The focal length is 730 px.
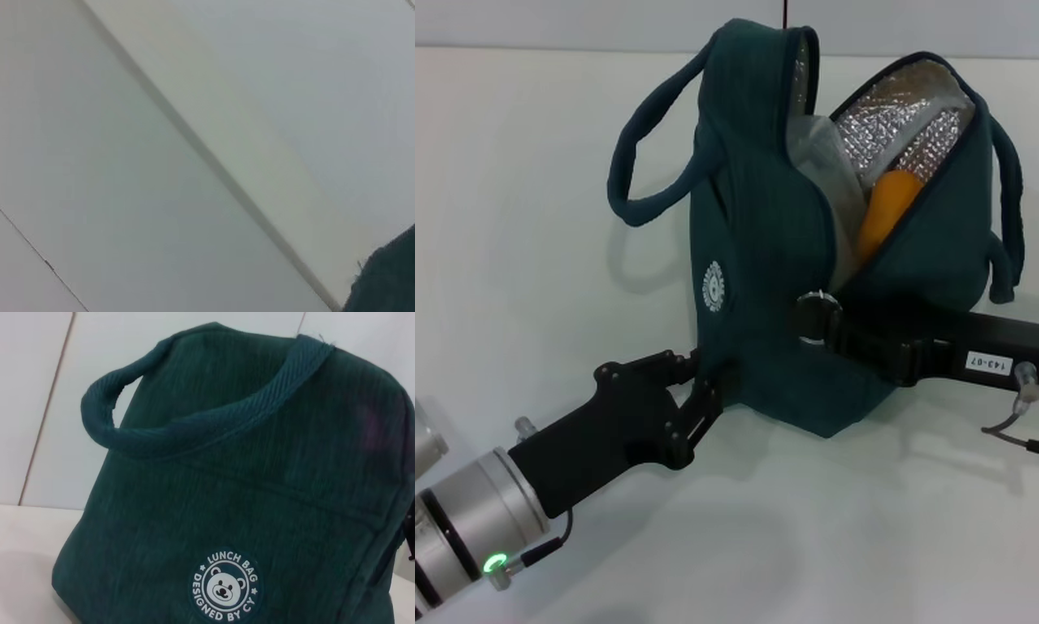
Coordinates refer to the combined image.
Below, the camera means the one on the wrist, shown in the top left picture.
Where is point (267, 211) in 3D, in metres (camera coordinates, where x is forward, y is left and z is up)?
(1.318, -0.110, -0.101)

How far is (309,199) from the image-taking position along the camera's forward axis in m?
1.093

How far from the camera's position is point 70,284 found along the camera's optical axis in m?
1.357

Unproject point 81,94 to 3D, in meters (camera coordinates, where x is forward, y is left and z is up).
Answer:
(1.411, 0.241, 0.116)

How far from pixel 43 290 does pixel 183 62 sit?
1.688 feet

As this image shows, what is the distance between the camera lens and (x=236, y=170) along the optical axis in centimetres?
131.0

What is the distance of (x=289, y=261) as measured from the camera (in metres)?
1.353

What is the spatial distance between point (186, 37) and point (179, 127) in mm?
321

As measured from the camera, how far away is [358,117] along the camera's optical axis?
791 millimetres

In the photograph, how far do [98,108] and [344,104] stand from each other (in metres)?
0.707

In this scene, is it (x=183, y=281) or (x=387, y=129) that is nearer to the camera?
(x=387, y=129)

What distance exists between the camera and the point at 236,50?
91.6 centimetres

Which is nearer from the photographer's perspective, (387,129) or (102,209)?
(387,129)

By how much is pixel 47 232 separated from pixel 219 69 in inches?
20.14

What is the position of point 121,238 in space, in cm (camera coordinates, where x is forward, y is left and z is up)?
(136.7, 16.1, -15.4)

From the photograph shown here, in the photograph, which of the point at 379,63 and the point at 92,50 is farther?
the point at 92,50

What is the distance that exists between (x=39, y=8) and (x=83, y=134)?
0.851 feet

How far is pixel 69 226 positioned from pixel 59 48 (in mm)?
343

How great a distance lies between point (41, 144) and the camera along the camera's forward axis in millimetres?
1399

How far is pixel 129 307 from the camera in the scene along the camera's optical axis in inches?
53.02

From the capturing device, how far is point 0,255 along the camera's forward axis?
4.493 feet
